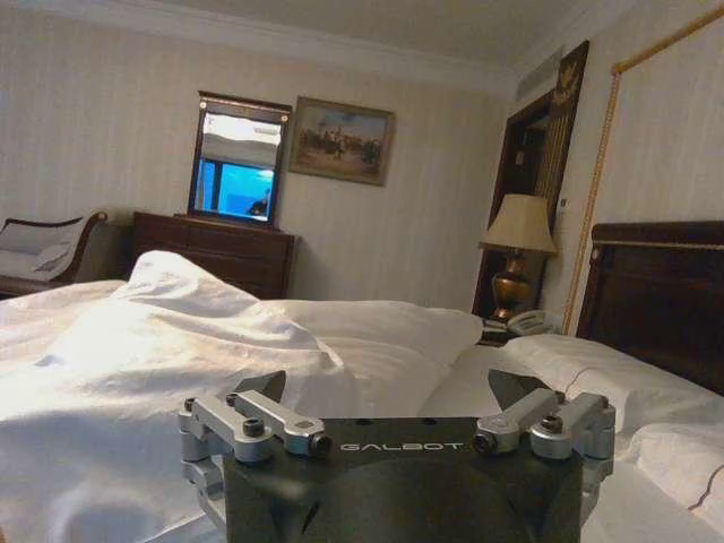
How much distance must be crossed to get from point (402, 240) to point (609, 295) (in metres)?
2.04

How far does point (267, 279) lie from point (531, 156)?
2287mm

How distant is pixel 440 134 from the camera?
372.6cm

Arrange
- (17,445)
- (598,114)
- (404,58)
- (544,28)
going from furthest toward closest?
1. (404,58)
2. (544,28)
3. (598,114)
4. (17,445)

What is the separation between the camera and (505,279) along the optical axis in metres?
2.52

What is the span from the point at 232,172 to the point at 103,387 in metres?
3.45

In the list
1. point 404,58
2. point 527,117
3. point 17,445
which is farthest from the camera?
point 404,58

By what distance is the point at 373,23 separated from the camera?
325.2 cm

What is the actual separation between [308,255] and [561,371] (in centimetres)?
258.5

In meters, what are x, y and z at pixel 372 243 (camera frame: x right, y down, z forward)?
(0.071, -0.273, 3.774)

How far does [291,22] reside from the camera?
11.245 feet

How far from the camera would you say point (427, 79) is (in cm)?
367.3

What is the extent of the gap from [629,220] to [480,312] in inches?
74.32

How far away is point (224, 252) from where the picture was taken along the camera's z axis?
3.23 m

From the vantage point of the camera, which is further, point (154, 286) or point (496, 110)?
point (496, 110)

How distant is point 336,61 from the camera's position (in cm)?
361.2

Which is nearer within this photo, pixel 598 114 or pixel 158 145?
pixel 598 114

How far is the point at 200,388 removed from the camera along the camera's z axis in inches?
17.72

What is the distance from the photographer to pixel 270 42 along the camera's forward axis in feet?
11.70

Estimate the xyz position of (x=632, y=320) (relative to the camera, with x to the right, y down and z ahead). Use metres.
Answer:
(1.059, 0.176, 1.749)

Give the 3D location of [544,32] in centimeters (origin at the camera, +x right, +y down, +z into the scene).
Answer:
(122.0, -165.0, 300.0)

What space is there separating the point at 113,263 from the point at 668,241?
11.072 ft
